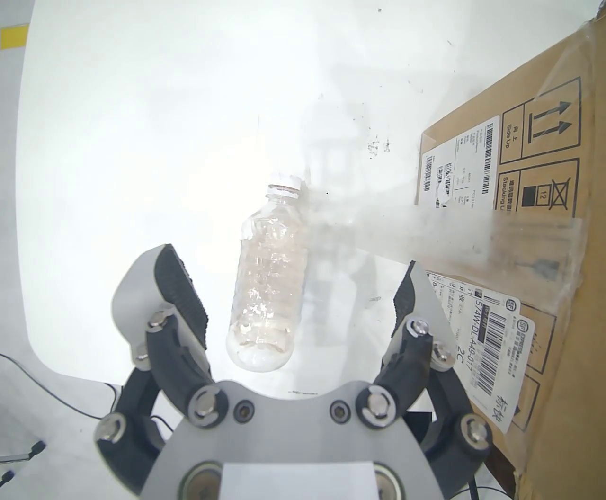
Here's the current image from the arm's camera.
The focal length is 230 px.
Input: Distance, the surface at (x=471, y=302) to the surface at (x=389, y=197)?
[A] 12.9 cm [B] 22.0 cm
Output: A
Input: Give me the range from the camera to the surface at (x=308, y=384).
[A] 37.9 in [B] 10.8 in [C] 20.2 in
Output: B
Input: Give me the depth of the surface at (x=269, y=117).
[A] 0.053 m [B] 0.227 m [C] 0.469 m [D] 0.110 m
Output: B
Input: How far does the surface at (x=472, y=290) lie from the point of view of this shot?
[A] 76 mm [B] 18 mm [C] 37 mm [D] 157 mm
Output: D
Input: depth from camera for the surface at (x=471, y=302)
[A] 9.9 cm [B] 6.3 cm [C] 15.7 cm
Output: C
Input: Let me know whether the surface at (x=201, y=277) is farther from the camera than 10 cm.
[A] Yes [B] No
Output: A
